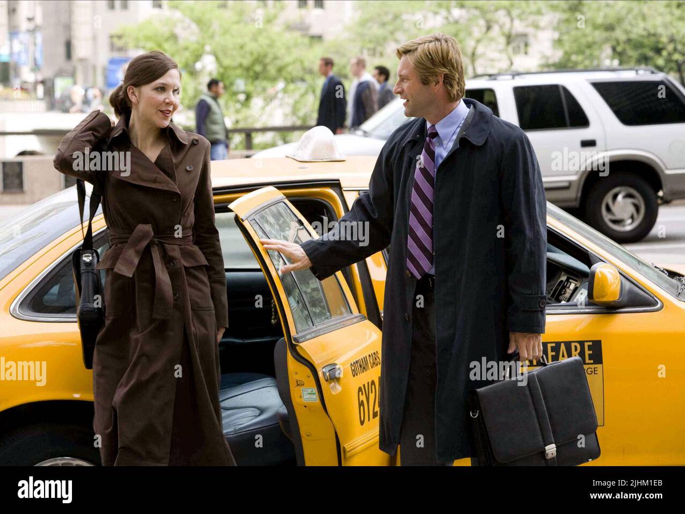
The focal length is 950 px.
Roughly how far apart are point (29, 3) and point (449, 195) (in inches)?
2437

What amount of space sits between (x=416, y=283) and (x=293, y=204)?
45.5 inches

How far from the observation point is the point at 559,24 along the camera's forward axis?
3038cm

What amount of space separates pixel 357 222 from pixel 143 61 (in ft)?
3.14

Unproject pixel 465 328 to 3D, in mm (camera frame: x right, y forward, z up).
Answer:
(405, 3124, -235)

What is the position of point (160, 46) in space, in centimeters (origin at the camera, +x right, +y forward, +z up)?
(-589, 3070, 682)

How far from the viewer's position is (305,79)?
30.1 m

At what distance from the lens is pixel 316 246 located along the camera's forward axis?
3428 mm

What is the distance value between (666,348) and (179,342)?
197cm

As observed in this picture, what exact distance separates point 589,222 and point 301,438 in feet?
27.4

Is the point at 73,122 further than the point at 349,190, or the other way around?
the point at 73,122

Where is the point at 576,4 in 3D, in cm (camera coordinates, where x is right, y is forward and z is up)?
(726, 2938, 783)

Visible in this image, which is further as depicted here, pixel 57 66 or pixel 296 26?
pixel 57 66

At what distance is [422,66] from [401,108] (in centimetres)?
868

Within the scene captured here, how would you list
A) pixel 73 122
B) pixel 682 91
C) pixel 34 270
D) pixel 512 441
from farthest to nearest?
1. pixel 73 122
2. pixel 682 91
3. pixel 34 270
4. pixel 512 441

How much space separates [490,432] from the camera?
3089 millimetres

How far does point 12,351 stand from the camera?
140 inches

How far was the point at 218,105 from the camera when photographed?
14.8m

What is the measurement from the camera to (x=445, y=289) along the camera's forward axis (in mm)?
3163

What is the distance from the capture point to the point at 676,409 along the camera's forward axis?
3.87 metres

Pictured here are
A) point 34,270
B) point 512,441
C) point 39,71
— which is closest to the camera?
point 512,441

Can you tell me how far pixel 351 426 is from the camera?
3441 millimetres

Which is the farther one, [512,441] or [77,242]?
[77,242]
